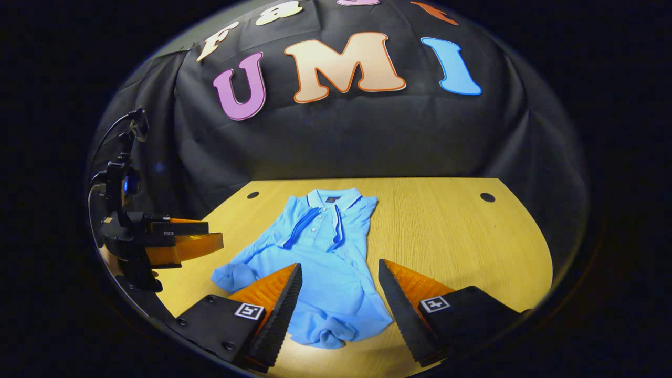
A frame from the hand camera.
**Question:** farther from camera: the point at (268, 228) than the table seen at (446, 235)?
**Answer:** Yes

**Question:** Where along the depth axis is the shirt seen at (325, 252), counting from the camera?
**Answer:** About 327 mm

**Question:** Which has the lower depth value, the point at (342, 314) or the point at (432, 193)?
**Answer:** The point at (342, 314)

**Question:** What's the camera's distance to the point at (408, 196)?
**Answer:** About 455 mm

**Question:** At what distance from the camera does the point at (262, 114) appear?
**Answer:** About 513 mm

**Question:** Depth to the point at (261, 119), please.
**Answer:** About 528 mm

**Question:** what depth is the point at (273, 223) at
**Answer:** About 428 mm

